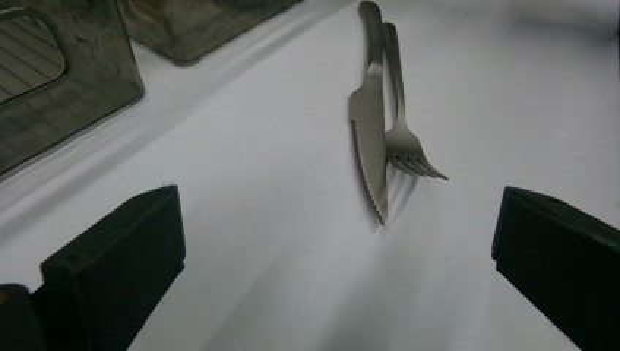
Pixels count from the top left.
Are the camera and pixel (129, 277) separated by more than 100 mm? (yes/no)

no

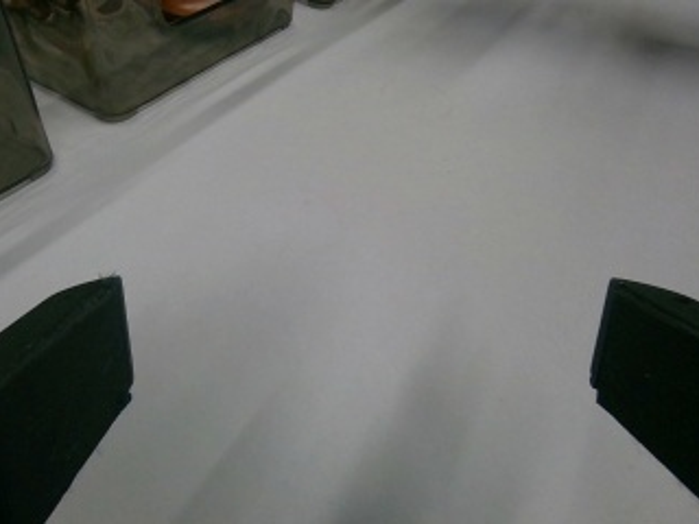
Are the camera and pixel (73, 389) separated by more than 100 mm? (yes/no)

no

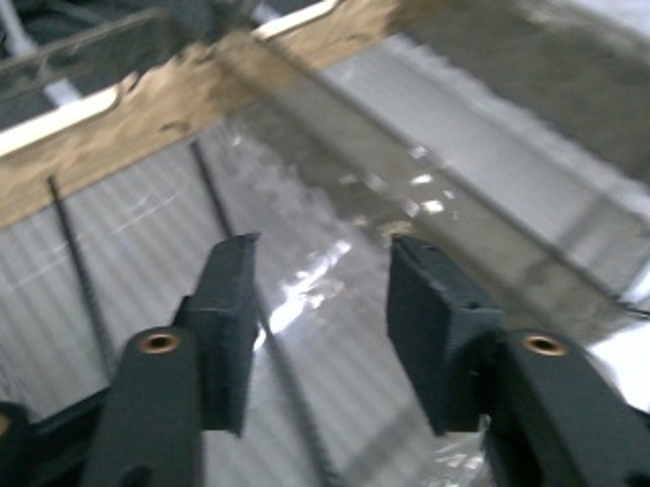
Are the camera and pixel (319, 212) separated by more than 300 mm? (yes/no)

no

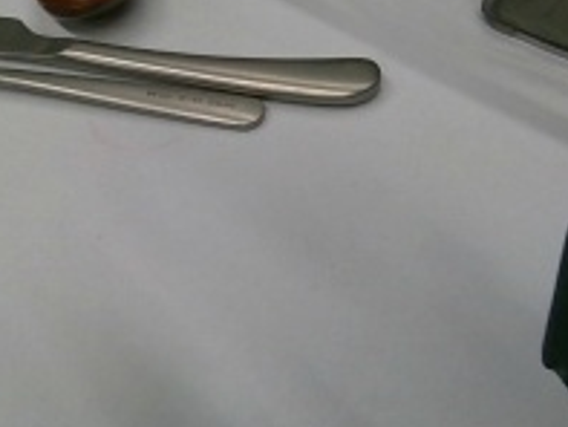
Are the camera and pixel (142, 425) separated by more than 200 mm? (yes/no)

no

